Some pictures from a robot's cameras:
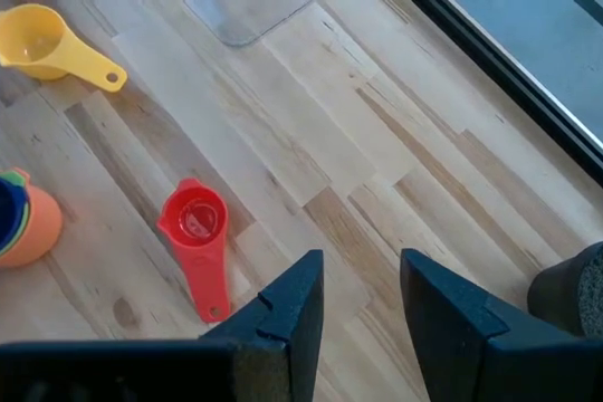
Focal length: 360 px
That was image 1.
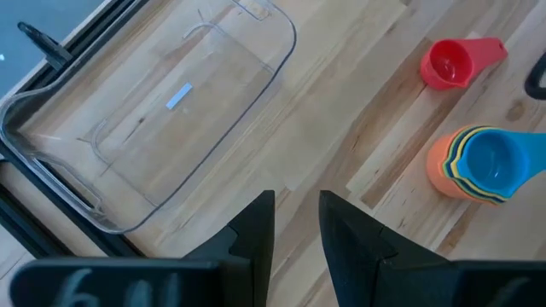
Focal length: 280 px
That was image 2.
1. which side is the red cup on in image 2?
Right
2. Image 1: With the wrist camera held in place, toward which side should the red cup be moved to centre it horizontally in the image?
Right
